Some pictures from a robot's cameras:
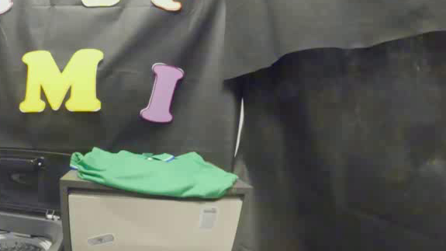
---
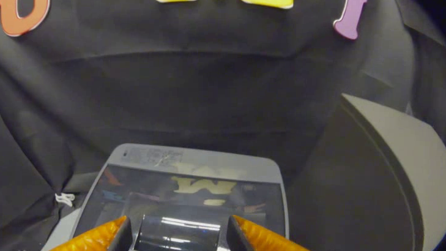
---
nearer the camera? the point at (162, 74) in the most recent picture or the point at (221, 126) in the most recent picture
The point at (162, 74) in the most recent picture.

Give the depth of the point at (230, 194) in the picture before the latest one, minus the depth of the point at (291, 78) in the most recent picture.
-15.9 cm.

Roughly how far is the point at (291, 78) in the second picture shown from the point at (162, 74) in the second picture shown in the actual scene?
About 41.9 cm.

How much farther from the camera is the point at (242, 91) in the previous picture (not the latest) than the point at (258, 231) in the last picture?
104.2 cm.

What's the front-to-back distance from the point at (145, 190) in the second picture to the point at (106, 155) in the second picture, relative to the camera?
About 48.3 cm.

